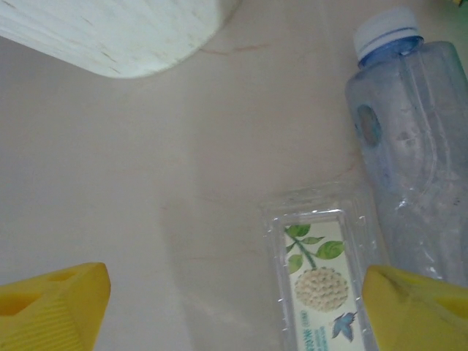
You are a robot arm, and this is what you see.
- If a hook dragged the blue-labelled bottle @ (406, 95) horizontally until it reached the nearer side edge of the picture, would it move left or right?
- right
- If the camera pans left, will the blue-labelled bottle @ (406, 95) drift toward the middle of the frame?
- no
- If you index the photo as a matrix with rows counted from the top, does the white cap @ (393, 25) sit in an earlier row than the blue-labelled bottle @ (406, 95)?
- yes
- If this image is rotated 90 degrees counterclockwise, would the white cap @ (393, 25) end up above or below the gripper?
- above
